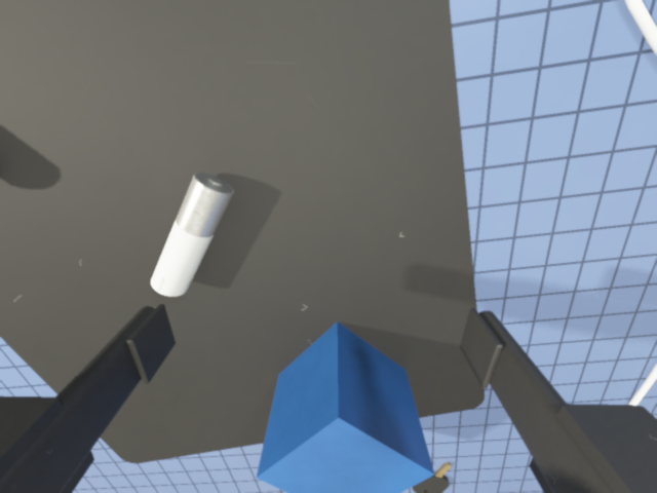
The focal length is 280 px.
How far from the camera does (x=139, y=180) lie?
5.46 inches

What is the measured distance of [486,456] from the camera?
22.7cm

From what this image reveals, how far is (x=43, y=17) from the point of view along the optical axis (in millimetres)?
112

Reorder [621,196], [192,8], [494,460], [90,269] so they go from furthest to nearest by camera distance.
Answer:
[494,460], [90,269], [621,196], [192,8]

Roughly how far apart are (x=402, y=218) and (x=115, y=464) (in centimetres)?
31.6

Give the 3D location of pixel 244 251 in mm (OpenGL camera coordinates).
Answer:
(-46, -3, -154)

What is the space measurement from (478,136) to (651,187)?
90 mm

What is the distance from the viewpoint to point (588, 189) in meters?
0.136

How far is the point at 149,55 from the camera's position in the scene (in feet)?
0.383

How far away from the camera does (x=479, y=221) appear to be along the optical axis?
0.144 metres

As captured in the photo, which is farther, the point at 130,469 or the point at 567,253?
the point at 130,469

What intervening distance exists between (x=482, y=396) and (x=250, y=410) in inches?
6.58

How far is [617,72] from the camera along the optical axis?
0.381 ft

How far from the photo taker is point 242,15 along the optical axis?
0.111 m

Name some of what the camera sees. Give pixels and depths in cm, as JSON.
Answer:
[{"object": "block", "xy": [344, 422], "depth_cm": 11.9}, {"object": "battery", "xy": [191, 233], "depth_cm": 13.0}, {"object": "key", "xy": [434, 482], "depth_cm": 23.7}]

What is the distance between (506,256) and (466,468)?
19.9cm

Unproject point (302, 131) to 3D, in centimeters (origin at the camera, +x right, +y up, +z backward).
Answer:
(-1.2, 5.2, -12.8)

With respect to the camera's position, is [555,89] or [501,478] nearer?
[555,89]
